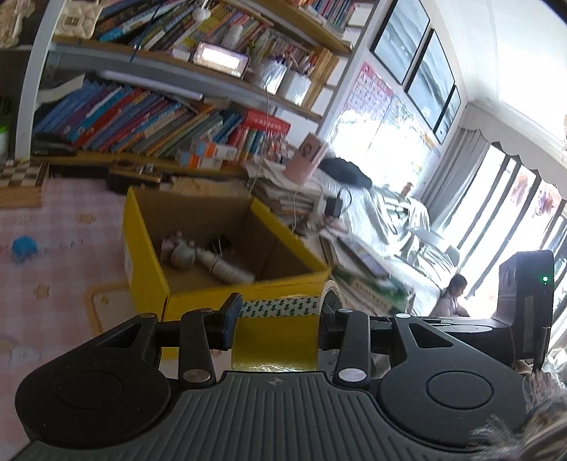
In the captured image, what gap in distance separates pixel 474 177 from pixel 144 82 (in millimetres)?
4154

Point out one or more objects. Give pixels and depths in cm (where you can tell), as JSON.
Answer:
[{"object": "yellow cardboard box", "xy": [198, 298], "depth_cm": 23.6}, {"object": "blue toy", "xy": [24, 247]}, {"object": "bookshelf", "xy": [142, 117], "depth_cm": 61.3}]

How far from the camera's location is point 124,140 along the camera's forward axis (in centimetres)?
61.8

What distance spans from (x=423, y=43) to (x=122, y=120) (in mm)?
2121

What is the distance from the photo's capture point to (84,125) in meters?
0.512

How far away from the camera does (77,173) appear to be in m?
0.518

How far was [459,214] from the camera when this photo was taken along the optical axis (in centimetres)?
324.8

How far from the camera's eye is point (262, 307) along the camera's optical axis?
0.371 feet

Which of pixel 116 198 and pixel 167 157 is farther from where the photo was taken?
pixel 167 157

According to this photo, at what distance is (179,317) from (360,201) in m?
1.524

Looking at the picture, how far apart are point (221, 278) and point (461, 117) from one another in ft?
13.033

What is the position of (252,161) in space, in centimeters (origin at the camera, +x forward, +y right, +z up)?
(88.8, -7.4, 25.7)

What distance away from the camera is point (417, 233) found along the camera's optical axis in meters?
2.157

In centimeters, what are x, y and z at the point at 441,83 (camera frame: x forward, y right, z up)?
(189.5, 164.9, 149.5)

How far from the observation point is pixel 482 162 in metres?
2.883

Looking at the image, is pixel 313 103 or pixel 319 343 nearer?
pixel 319 343

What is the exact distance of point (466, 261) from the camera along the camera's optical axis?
126.91 inches

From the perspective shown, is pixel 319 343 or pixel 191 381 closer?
pixel 191 381
